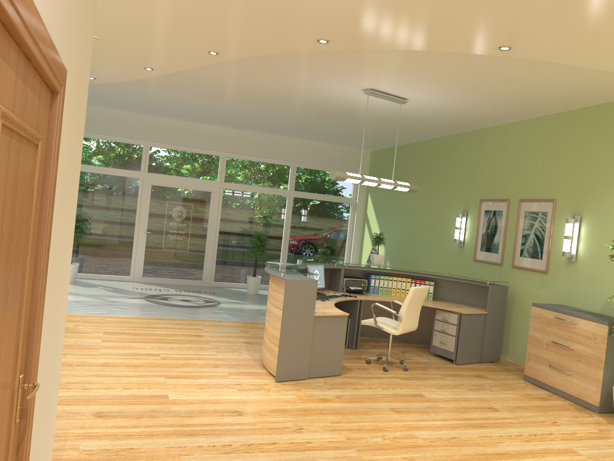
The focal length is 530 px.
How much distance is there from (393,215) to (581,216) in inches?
196

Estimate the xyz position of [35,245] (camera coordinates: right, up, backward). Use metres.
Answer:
(-0.86, -0.05, -1.68)

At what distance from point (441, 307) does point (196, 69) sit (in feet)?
14.9

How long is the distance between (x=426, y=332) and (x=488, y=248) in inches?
64.8

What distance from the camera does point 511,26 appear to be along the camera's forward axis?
161 inches

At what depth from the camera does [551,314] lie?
6.32 m

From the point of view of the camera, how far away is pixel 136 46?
18.7ft

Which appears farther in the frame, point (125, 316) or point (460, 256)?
point (460, 256)

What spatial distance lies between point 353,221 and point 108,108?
19.7ft

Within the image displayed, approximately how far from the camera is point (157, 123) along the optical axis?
1121cm

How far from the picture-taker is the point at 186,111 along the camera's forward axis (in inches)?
398

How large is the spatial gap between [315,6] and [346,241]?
9.00 metres

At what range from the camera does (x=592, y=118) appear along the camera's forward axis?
6.63m

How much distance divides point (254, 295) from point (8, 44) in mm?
10347

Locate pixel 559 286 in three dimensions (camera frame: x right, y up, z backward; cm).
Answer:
(326, -73, -688)

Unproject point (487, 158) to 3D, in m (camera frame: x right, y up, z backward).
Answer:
(2.89, 1.15, -8.54)

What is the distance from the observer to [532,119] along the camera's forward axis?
7645 mm

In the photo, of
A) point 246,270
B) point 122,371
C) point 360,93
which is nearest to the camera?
point 122,371

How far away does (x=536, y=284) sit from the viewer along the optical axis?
23.8ft

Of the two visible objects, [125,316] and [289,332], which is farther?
[125,316]

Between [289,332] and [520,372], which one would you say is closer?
[289,332]

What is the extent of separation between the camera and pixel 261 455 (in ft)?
12.4

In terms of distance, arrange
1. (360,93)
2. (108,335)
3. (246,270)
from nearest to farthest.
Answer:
(108,335) < (360,93) < (246,270)
